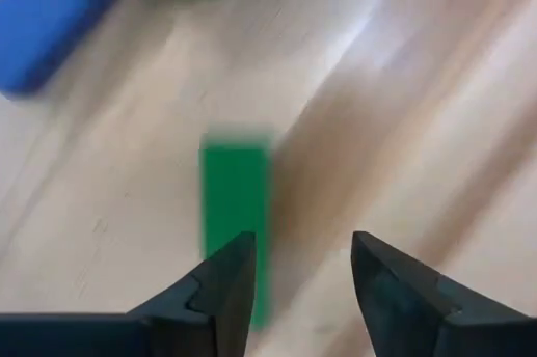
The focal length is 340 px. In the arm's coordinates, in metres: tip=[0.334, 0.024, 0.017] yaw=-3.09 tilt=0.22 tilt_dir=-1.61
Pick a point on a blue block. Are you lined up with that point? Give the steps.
Blue block: pixel (26, 42)
Spot straight below the gripper: (300, 227)
Error right in the image ≈ -0.092 m
Error up in the image ≈ 0.067 m
Image right, in the arm's axes = (cos(yaw), sin(yaw)) = (cos(-3.09), sin(-3.09)) = (-0.999, -0.052)
Image up, in the arm's axes = (-sin(yaw), cos(yaw)) = (0.052, -0.999)
Move = error right × image right + error up × image up = -0.092 × (-0.999, -0.052) + 0.067 × (0.052, -0.999) = (0.095, -0.062) m
Goal = tip + move = (0.334, 0.024) + (0.095, -0.062) = (0.429, -0.038) m
Distance to move = √(0.095² + (-0.062)²) = 0.113 m
Lined up (within 0.02 m)? 0.113 ≥ 0.02, so no
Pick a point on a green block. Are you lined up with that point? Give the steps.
Green block: pixel (236, 197)
Spot straight below the gripper: (300, 227)
Error right in the image ≈ -0.024 m
Error up in the image ≈ 0.014 m
Image right, in the arm's axes = (cos(yaw), sin(yaw)) = (cos(-3.09), sin(-3.09)) = (-0.999, -0.052)
Image up, in the arm's axes = (-sin(yaw), cos(yaw)) = (0.052, -0.999)
Move = error right × image right + error up × image up = -0.024 × (-0.999, -0.052) + 0.014 × (0.052, -0.999) = (0.025, -0.013) m
Goal = tip + move = (0.334, 0.024) + (0.025, -0.013) = (0.359, 0.011) m
Distance to move = √(0.025² + (-0.013)²) = 0.028 m
Lined up (within 0.02 m)? 0.028 ≥ 0.02, so no
